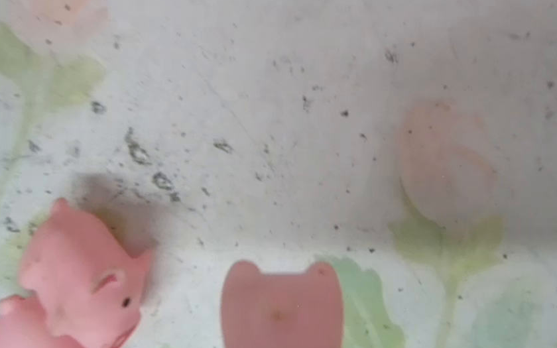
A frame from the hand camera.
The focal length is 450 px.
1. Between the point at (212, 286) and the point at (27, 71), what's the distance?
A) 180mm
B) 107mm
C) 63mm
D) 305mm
B) 107mm
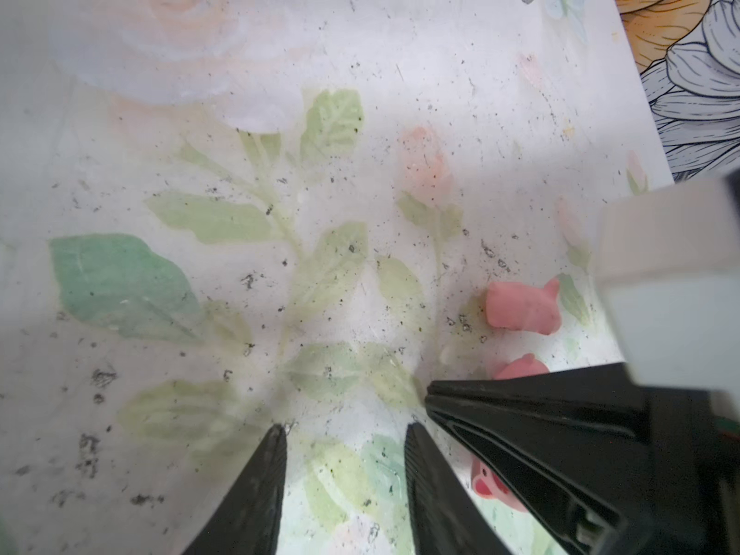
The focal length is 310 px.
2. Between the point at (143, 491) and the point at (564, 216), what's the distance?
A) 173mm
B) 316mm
B) 316mm
